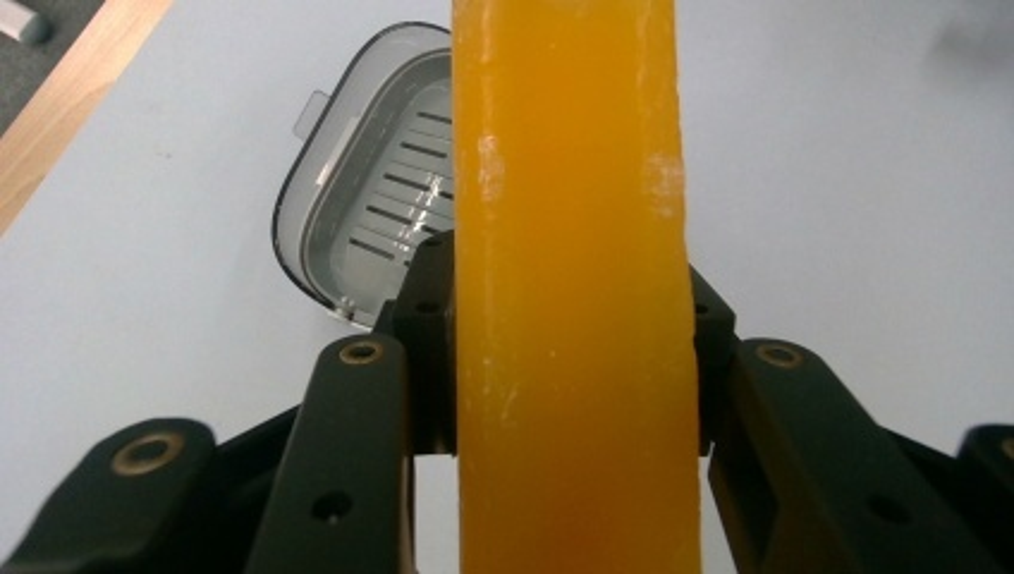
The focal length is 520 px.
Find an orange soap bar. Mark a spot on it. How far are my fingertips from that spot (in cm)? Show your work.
Where the fingertips would meet: pixel (530, 264), depth ~ 10.8 cm
Orange soap bar: pixel (575, 304), depth ~ 7.4 cm
Forward = object depth - fingertip depth = 7.4 - 10.8 = -3.4 cm
Right of the fingertips ~ 0.5 cm
Down from the fingertips ~ 0.7 cm
Distance = sqrt(forward**2 + right**2 + down**2) = sqrt((-3.4)**2 + 0.5**2 + 0.7**2) = 3.5 cm
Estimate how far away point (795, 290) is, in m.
0.24
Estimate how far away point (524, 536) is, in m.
0.07
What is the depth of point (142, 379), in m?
0.25
